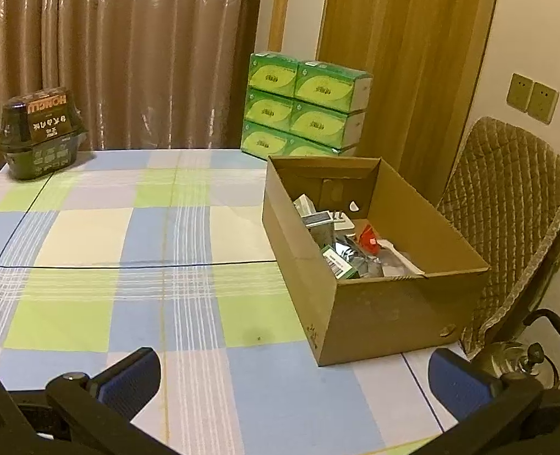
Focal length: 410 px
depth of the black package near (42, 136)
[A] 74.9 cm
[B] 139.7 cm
[A]
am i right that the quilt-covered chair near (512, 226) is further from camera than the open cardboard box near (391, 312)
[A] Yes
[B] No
[A]
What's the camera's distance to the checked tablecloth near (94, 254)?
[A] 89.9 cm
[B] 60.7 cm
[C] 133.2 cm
[B]
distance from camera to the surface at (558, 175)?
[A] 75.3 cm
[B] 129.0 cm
[A]
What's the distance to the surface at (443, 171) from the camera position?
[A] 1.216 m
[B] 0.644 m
[A]
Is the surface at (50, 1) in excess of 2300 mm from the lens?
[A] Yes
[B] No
[B]
